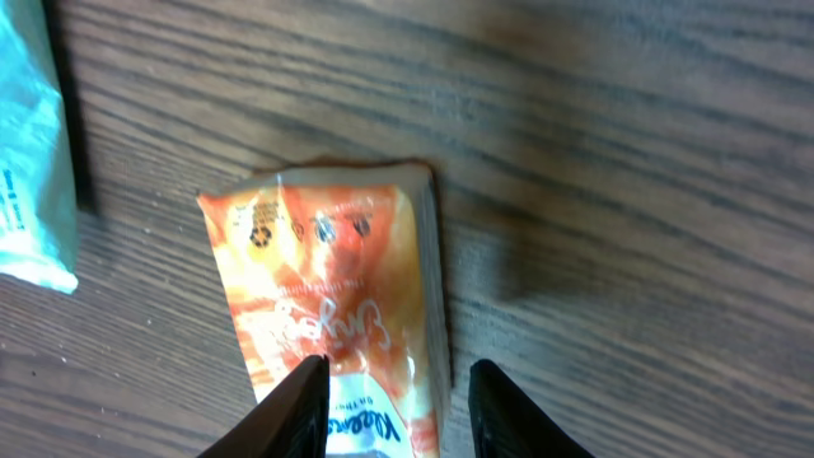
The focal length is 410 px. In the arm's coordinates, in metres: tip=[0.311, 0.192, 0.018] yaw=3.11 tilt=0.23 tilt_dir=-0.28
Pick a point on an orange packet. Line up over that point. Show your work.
Orange packet: at (323, 233)
Spot straight below the gripper: (407, 365)
Offset right in the picture ≈ -0.021 m
Offset up in the picture ≈ 0.030 m
Picture right, in the arm's axes = (cos(yaw), sin(yaw)) = (cos(3.11), sin(3.11)) = (-1.000, 0.032)
Picture up, in the arm's axes = (-sin(yaw), cos(yaw)) = (-0.032, -1.000)
Move = offset right * picture right + offset up * picture up = -0.021 * (-1.000, 0.032) + 0.030 * (-0.032, -1.000) = (0.020, -0.031) m
New position = tip + move = (0.311, 0.192) + (0.020, -0.031) = (0.331, 0.161) m
Distance to move = sqrt(0.020^2 + (-0.031)^2) = 0.037 m
Lined up before the move (within 0.02 m)? 0.037 >= 0.02, so no
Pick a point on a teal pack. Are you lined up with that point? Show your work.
Teal pack: at (38, 195)
Spot straight below the gripper: (407, 365)
Offset right in the picture ≈ -0.107 m
Offset up in the picture ≈ 0.033 m
Picture right, in the arm's axes = (cos(yaw), sin(yaw)) = (cos(3.11), sin(3.11)) = (-1.000, 0.032)
Picture up, in the arm's axes = (-sin(yaw), cos(yaw)) = (-0.032, -1.000)
Move = offset right * picture right + offset up * picture up = -0.107 * (-1.000, 0.032) + 0.033 * (-0.032, -1.000) = (0.106, -0.036) m
New position = tip + move = (0.311, 0.192) + (0.106, -0.036) = (0.417, 0.156) m
Distance to move = sqrt(0.106^2 + (-0.036)^2) = 0.112 m
Lined up (within 0.02 m)? 0.112 >= 0.02, so no
